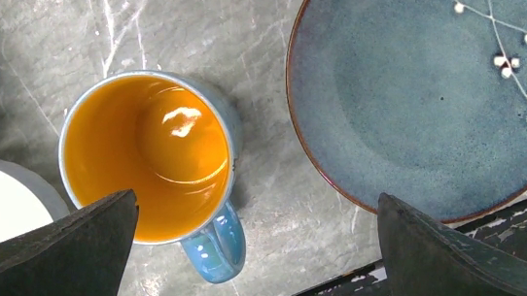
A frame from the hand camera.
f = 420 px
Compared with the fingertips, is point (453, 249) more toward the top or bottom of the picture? Bottom
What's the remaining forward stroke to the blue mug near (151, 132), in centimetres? 12.1
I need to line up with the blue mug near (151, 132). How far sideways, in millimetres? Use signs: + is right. -83
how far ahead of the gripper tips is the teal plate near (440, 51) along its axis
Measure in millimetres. 169
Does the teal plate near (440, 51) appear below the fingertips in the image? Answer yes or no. No
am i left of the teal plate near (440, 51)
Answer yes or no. Yes
